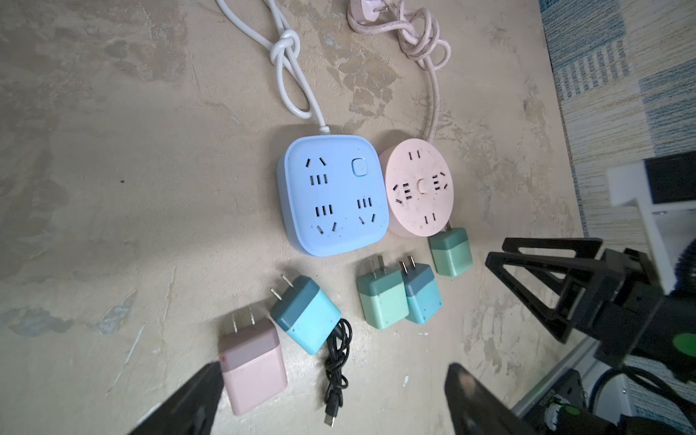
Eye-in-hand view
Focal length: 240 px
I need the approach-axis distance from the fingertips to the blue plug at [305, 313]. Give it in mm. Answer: 77 millimeters
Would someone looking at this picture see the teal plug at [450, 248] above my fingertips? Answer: yes
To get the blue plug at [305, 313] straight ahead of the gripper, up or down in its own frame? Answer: down
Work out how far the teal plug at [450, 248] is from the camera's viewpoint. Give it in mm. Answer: 280 millimeters
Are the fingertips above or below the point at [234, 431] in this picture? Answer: above
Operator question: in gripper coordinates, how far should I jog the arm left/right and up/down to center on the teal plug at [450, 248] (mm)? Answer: 137 millimeters to the right, 74 millimeters down
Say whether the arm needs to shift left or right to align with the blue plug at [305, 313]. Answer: left
